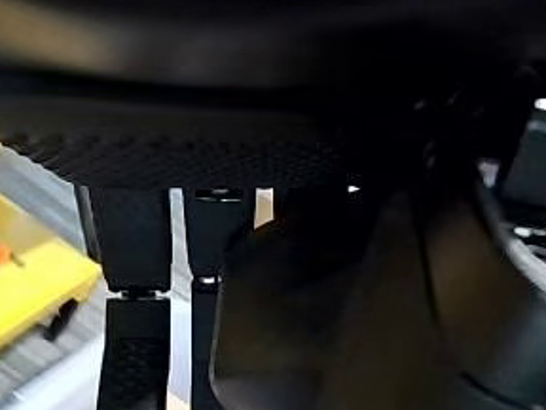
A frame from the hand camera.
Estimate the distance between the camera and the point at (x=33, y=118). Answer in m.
0.065
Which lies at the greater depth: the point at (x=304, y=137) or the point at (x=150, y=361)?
point at (x=150, y=361)
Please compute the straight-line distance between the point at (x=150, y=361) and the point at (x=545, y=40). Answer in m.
0.114
